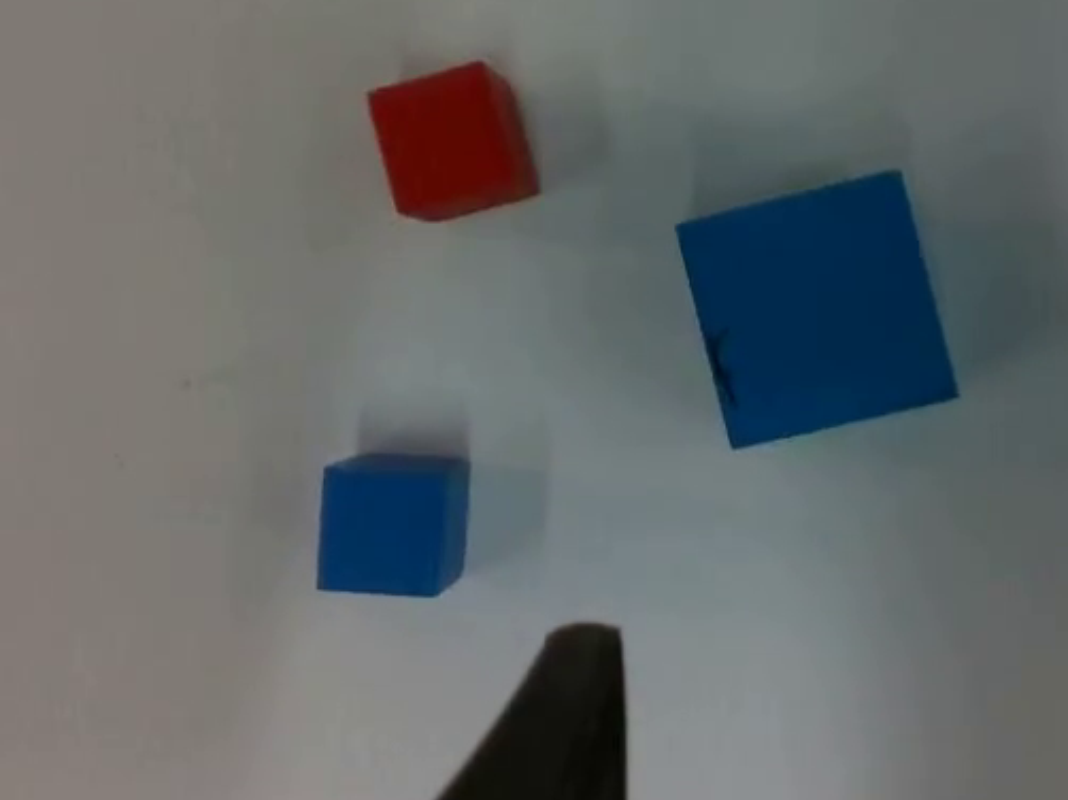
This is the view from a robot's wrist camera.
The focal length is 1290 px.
Ignoring the half of the frame that the large blue cube at (x=813, y=307) is missing from, which half remains to look at, left or right? right
If x-coordinates increased from the right edge toward the left edge, would the large blue cube at (x=813, y=307) have a lower x-coordinate than the small blue cube at (x=392, y=524)? yes
